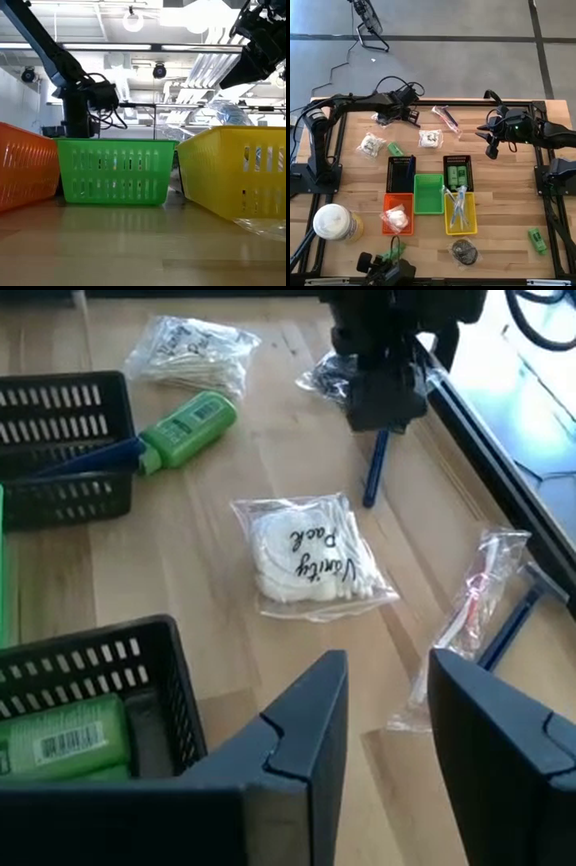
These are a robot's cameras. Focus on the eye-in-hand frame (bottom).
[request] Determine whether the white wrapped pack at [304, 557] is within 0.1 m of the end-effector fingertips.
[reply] no
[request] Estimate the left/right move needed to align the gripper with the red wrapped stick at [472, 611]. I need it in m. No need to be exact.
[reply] right: 0.08 m
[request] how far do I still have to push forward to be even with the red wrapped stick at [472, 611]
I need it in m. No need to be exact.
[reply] 0.24 m
